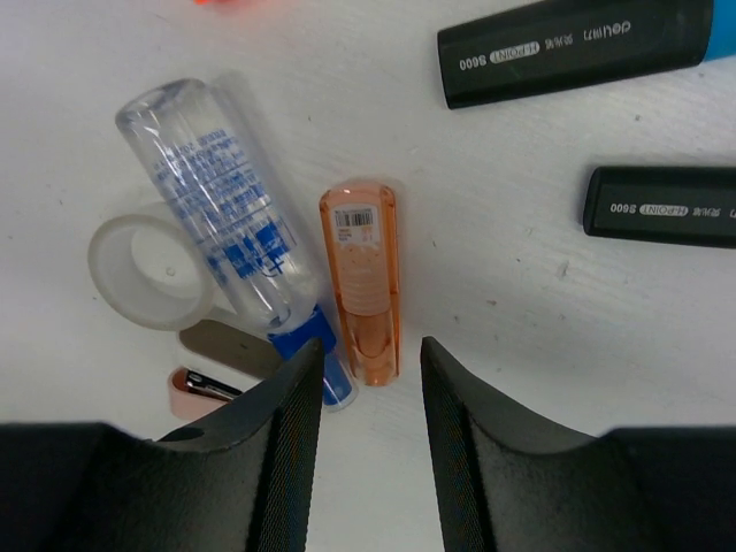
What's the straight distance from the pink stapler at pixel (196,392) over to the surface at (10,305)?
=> Approx. 10.4 cm
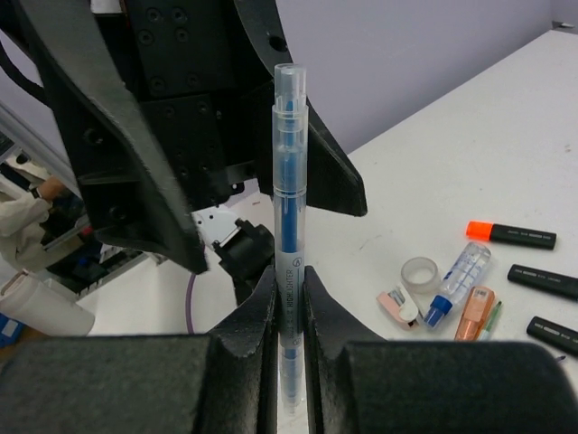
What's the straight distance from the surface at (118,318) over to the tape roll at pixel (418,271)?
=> Approx. 63.9 cm
